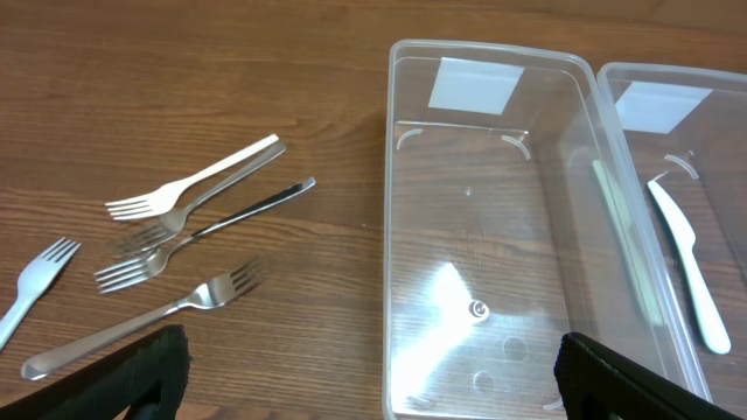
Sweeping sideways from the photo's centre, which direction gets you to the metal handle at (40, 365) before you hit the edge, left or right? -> left
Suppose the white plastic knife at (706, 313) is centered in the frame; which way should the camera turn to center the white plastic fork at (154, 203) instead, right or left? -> left
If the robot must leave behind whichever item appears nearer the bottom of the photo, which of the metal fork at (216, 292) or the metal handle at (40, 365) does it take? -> the metal fork
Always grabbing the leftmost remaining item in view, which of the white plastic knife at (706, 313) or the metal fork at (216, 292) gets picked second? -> the white plastic knife
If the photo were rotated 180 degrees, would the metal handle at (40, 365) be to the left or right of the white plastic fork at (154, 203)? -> right
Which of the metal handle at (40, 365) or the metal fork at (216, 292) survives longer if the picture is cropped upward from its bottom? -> the metal fork
